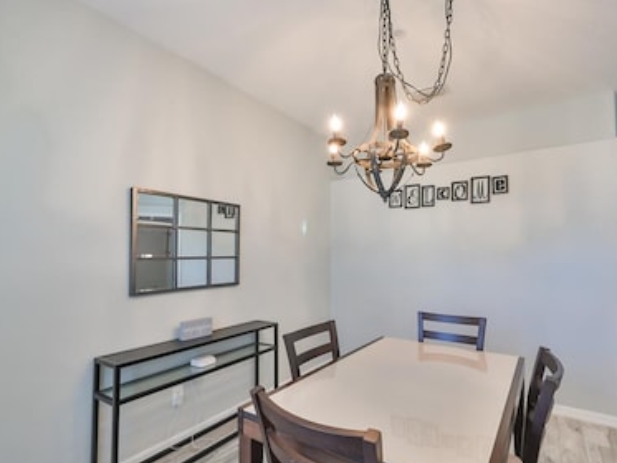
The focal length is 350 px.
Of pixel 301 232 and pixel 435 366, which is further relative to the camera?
pixel 301 232

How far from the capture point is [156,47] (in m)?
2.57

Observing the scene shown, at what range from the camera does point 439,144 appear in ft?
5.53

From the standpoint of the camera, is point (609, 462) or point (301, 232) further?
point (301, 232)

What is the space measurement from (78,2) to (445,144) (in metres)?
2.25

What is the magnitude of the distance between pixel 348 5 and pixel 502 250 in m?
2.43

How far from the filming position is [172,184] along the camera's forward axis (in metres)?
2.61

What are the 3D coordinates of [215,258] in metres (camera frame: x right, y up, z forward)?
(-0.73, -0.23, 2.90)

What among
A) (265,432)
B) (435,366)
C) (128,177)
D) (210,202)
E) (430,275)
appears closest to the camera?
(265,432)

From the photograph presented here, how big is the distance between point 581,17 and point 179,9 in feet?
7.93

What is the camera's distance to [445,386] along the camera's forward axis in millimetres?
1550

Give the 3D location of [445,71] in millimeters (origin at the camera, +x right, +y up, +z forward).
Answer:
(1096, 1241, 2684)

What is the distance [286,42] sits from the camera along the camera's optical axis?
2468 mm

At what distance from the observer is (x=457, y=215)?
133 inches

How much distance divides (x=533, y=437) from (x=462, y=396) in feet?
1.08

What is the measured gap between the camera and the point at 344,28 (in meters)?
2.28

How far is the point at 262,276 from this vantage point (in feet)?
10.9

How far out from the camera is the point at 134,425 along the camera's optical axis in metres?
2.31

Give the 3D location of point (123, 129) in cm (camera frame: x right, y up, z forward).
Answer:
(-116, 64, 236)

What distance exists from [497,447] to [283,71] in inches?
110

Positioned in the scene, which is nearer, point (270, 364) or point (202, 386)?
point (202, 386)

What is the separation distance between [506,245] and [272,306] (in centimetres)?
231

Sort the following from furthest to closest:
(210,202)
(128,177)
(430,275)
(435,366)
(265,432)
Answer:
1. (430,275)
2. (210,202)
3. (128,177)
4. (435,366)
5. (265,432)
